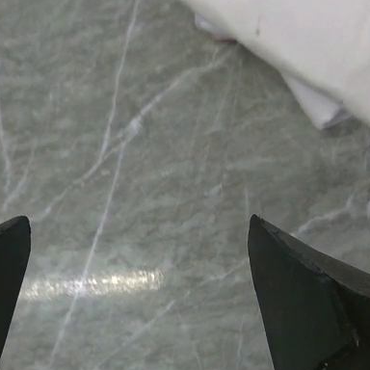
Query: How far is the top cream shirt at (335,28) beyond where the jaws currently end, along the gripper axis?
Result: 6.3 in
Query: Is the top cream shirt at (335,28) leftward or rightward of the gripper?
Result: right
